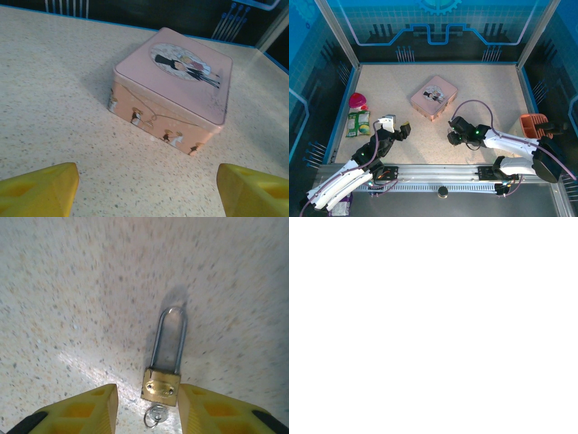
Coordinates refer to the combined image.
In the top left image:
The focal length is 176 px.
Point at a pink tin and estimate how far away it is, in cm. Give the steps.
Position in the image: (176, 85)
Opposite edges: (123, 59), (225, 115)
Size in pixels = sqrt((225 - 123)^2 + (115 - 59)^2) = 116 px
Physical size: about 17.5 cm
Depth = focal length * physical size / size in pixels = 176 * 17.5 / 116 = 26.6 cm
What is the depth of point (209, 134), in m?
0.246
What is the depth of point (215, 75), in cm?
32.2
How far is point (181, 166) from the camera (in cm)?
27.4
